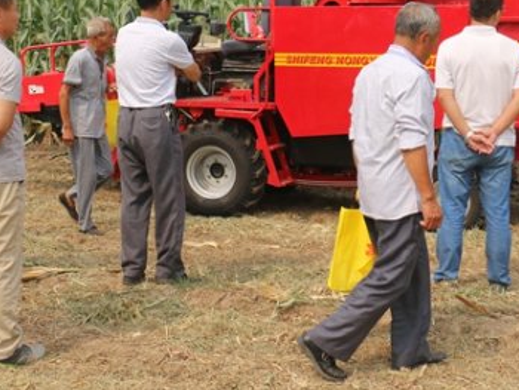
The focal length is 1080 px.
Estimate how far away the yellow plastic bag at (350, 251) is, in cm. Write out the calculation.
Endpoints: (359, 209), (344, 294)
True size ≈ 39.3 cm
Apparent size = √((359 - 344)² + (294 - 209)²) = 86 px
Distance = focal length × true size / apparent size = 1080 × 39.3 / 86 = 493.5 cm
